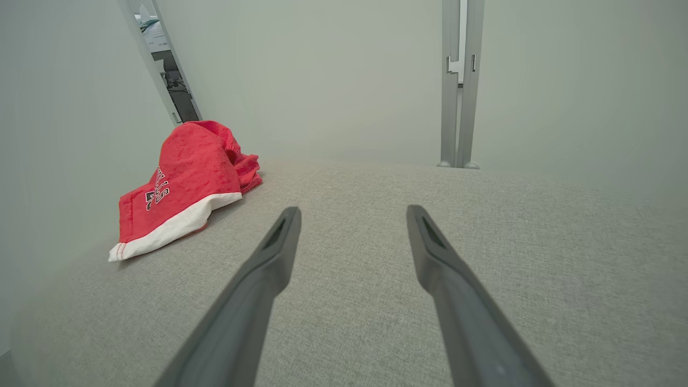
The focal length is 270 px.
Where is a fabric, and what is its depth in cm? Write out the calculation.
Pixel: (204, 175)
Edge pixels: (120, 231), (236, 141)
Span in pixels = sqrt((236 - 120)^2 + (231 - 141)^2) = 147 px
Actual span ≈ 21.9 cm
Distance = focal length * actual span / span in pixels = 270 * 21.9 / 147 = 40.2 cm
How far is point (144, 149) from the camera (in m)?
0.801
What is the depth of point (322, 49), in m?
0.726
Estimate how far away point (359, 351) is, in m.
0.198
